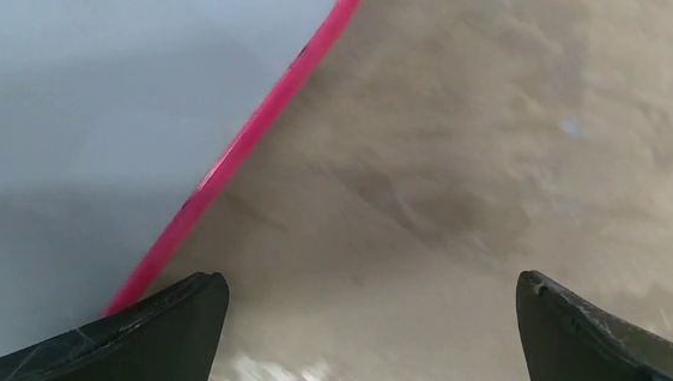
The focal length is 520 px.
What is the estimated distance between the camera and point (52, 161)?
0.148m

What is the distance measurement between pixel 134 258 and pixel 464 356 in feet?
0.361

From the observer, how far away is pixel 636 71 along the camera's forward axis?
16.8cm

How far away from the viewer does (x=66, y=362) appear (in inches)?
3.33

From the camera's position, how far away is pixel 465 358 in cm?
17.4

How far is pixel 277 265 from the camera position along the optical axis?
160 millimetres

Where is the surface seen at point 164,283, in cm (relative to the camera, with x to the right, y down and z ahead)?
(-5.0, 2.7, 15.7)

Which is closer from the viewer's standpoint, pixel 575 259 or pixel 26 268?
pixel 26 268

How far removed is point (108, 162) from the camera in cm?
15.0

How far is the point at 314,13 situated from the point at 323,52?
1.1 cm

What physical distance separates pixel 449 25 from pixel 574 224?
8.1 centimetres

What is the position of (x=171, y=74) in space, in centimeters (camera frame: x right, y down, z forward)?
(-4.5, -3.2, 14.9)

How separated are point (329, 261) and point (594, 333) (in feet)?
0.288

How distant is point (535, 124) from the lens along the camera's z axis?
6.50 inches

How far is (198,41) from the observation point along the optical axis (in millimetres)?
149

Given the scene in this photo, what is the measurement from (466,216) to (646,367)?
0.311 ft

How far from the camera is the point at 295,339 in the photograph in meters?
0.164

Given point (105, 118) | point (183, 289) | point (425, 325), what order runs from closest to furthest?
point (183, 289) < point (105, 118) < point (425, 325)

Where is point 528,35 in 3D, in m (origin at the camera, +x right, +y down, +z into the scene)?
(0.062, -0.050, 0.161)

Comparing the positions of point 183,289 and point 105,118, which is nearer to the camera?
point 183,289

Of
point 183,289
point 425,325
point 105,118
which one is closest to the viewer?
point 183,289

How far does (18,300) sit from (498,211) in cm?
14.5
